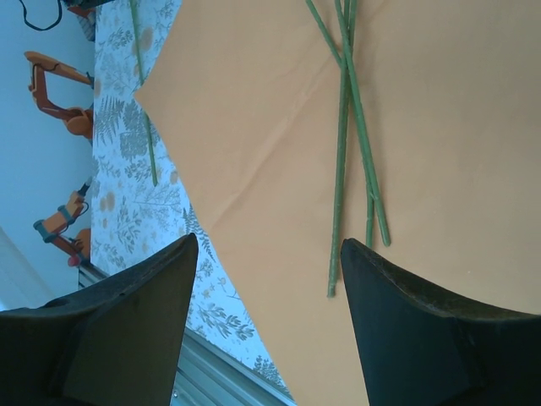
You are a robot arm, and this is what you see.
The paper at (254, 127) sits 36.8 cm from the camera.
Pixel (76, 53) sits 72.0 cm from the camera.
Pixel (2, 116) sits 64.3 cm from the camera.
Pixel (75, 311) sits 6.3 cm from the camera.
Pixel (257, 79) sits 36.5 cm from the camera.
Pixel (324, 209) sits 31.0 cm from the camera.
